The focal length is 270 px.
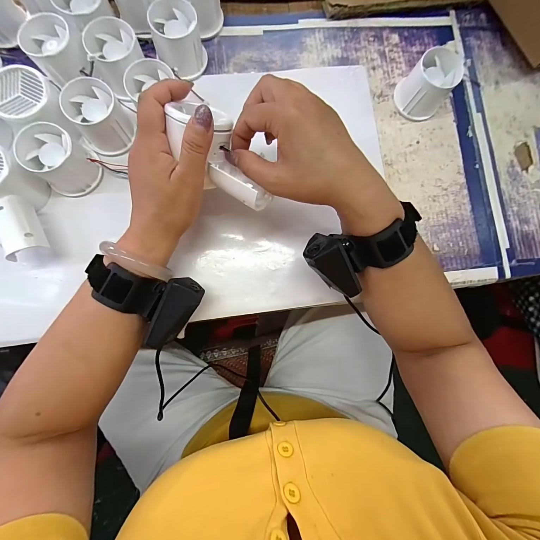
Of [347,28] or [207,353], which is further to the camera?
[207,353]

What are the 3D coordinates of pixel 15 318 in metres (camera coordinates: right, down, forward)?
(-0.270, 0.051, 0.287)

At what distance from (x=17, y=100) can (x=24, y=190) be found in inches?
3.33

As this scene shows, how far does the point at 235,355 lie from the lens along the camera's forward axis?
1.783ft

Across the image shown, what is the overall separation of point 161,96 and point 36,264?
0.223 m

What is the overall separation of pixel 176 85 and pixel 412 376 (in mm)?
356

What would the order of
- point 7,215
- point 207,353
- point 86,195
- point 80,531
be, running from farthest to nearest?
point 207,353, point 86,195, point 7,215, point 80,531

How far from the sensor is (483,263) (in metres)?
0.331

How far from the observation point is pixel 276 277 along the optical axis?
0.313m

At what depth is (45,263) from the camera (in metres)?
0.294

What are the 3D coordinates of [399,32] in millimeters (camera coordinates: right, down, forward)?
(171, -312, 355)

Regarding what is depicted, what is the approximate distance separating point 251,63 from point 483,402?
43.4 cm

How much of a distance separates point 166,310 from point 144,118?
0.160m

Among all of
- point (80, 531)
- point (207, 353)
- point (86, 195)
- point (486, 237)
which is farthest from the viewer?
point (207, 353)

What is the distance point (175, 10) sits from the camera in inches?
11.51

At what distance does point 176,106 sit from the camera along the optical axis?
237 mm

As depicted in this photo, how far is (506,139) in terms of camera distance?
0.351 meters

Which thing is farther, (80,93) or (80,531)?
(80,93)

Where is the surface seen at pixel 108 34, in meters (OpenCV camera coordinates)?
(-0.170, -0.248, 0.284)

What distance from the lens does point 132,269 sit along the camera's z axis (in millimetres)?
236

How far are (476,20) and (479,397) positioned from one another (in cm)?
47.9

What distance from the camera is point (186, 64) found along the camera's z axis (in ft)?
1.021
